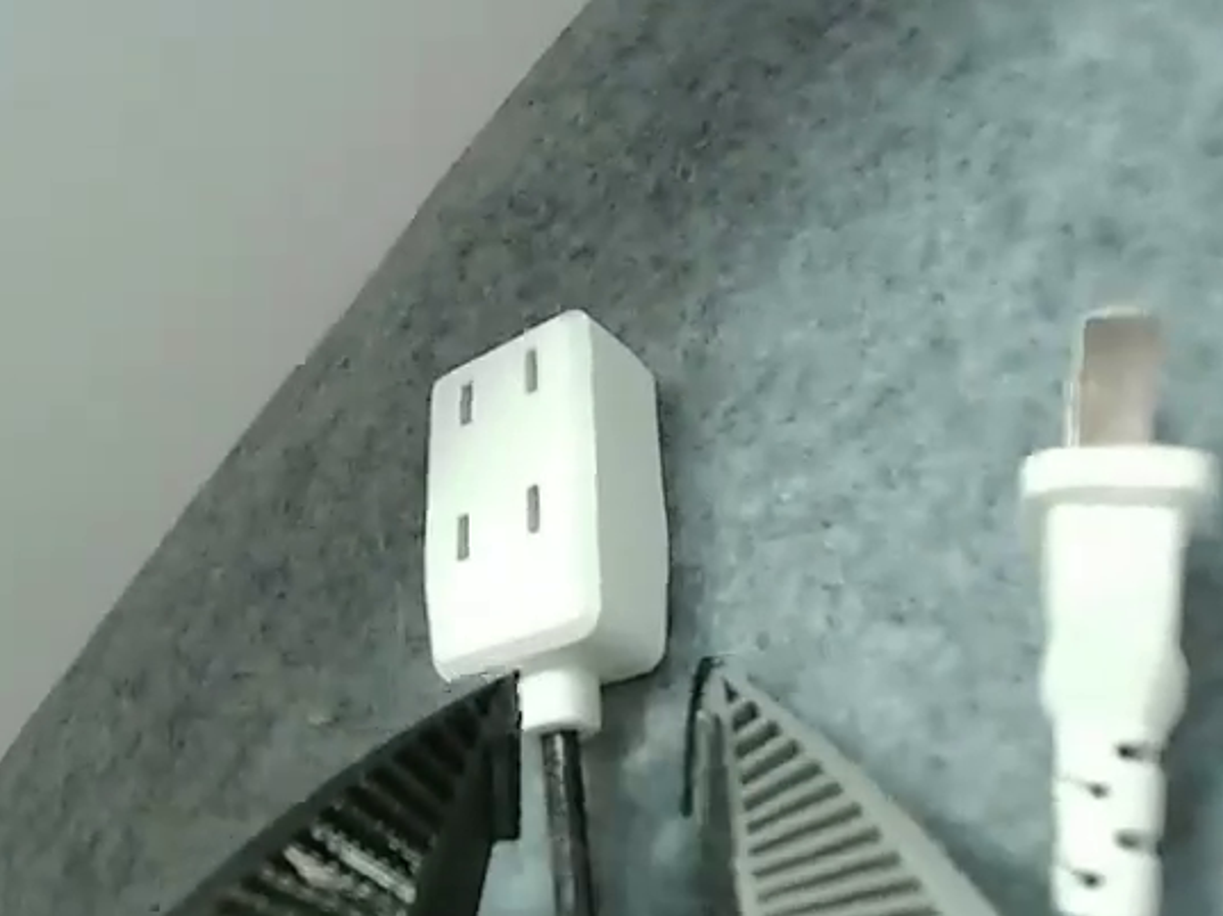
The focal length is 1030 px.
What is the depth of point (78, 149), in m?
0.19
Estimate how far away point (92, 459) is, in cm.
21.7
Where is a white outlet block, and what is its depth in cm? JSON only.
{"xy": [536, 502], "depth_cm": 13.2}
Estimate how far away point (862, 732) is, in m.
0.11
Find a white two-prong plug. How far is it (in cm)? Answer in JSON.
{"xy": [1110, 661], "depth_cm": 8.5}
